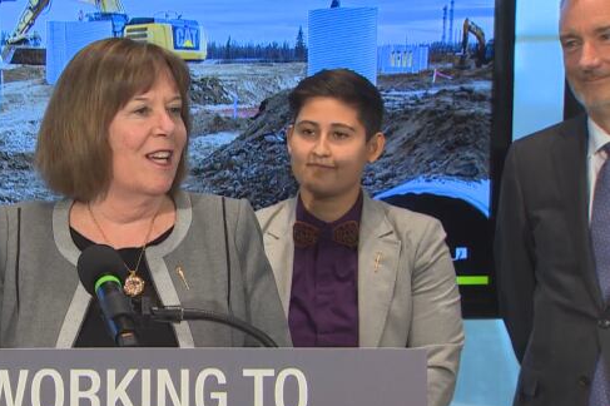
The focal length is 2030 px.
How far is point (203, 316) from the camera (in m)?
2.77
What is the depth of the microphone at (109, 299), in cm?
277.4
